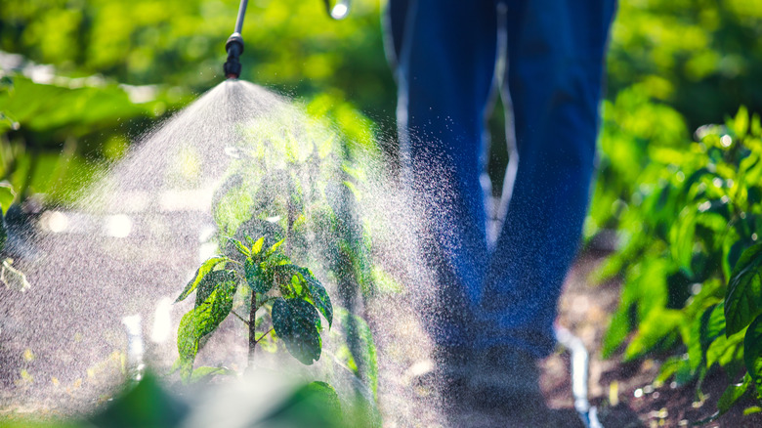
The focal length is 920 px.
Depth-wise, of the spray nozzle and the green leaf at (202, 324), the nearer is the green leaf.
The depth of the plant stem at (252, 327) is 1.34 m.
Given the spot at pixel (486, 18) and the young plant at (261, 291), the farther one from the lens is the spot at pixel (486, 18).
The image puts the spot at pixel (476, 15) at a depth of 2.05 m.
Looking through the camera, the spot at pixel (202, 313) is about 1.27 m away.
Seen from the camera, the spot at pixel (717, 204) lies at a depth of 1.71 m.
